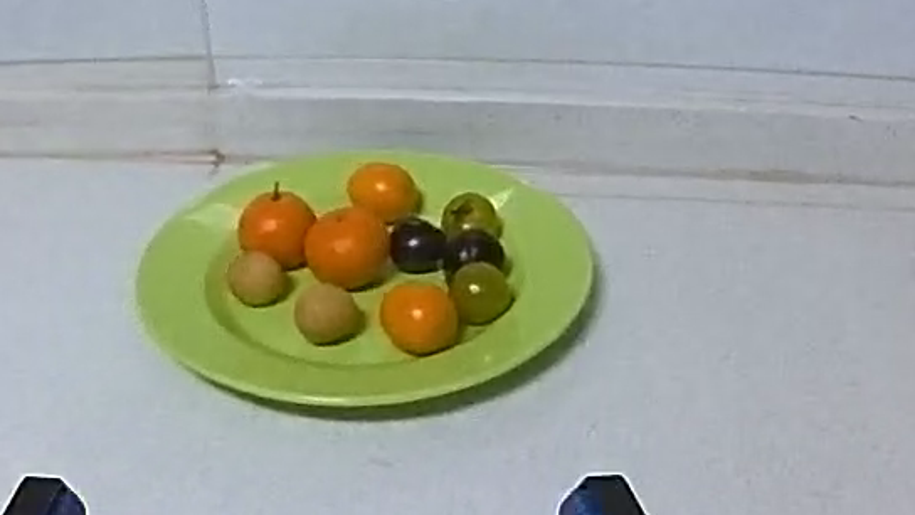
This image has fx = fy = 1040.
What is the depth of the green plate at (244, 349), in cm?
49.0
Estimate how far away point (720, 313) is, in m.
0.465
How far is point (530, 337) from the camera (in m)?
0.435
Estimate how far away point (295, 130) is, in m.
0.626
